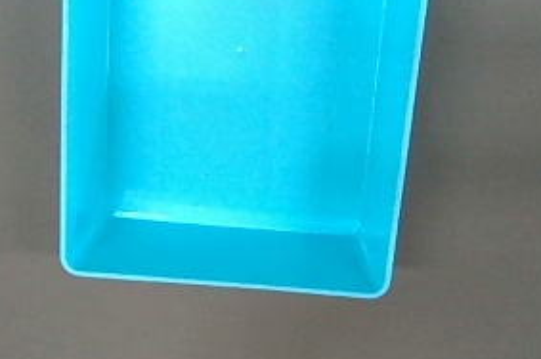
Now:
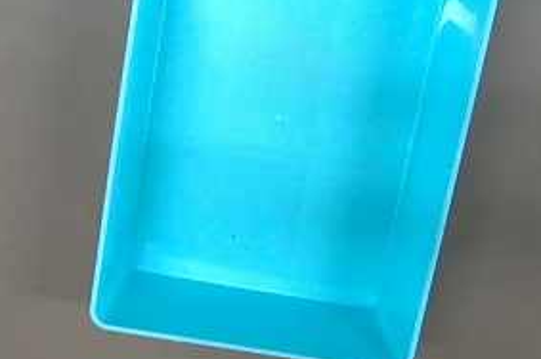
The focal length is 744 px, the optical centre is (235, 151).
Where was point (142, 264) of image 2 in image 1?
[118, 210]
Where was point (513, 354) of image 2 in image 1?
[504, 270]
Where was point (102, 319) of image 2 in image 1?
[75, 267]
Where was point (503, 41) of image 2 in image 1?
out of view
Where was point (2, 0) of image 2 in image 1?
out of view
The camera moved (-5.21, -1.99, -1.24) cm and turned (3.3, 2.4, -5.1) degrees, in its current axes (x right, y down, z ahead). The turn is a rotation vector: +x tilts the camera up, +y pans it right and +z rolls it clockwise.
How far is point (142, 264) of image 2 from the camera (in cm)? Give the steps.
In image 1: (118, 210)
Lens distortion: small
Without the rotation = (118, 210) rotated by (-3.3, -2.4, 5.1) degrees = (78, 242)
Parallax in x = 78 - 142 = -64 px
Pixels from centre = 78 - 235 = -157 px
Depth = (focal length · move right - pixels from centre · move ahead) / parallax = (744 · (-5.21) - (-157) · (-1.24)) / (-64) = (-3876.24 - 194.68) / (-64) = -4070.92 / (-64) = 63.6 cm
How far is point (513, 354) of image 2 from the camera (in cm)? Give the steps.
In image 1: (504, 270)
Lens distortion: small
Without the rotation = (504, 270) rotated by (-3.3, -2.4, 5.1) degrees = (459, 335)
Parallax in x = 459 - 513 = -54 px
Pixels from centre = 459 - 235 = 224 px
Depth = (focal length · move right - pixels from centre · move ahead) / parallax = (744 · (-5.21) - 224 · (-1.24)) / (-54) = (-3876.24 - (-277.76)) / (-54) = -3598.48 / (-54) = 66.6 cm
